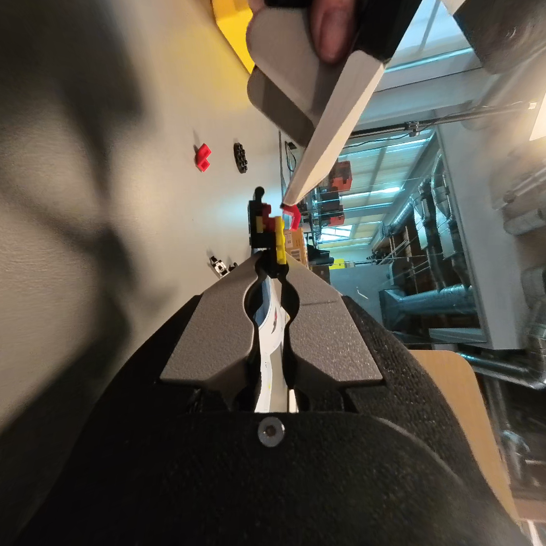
Tell me the distance from the viewpoint to the spot at x=37, y=267. Answer in cm.
Around 6.9 cm
the depth at the spot at x=434, y=65? Answer in cm.
Around 269.7 cm
Taking depth into account, what's the distance between the spot at x=467, y=204 and the spot at x=196, y=499? Answer in cm.
Around 353.0 cm
From this vantage point, how far off is the spot at x=33, y=493? Answer in cm.
Around 6.4 cm
